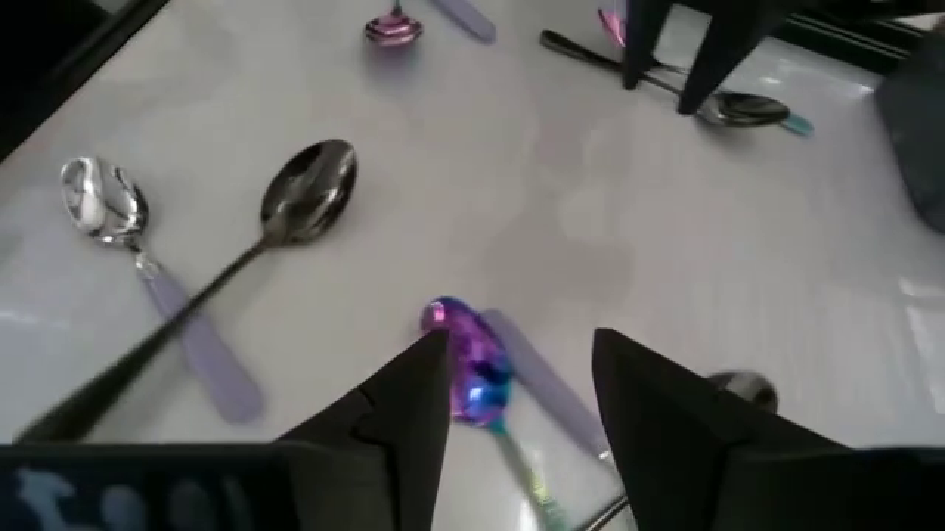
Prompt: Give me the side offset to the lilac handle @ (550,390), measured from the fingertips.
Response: right 26 millimeters

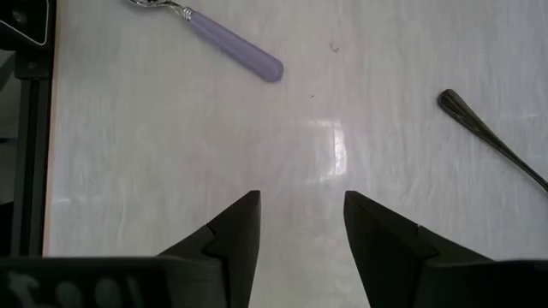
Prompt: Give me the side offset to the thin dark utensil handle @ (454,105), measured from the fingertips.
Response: right 139 millimeters

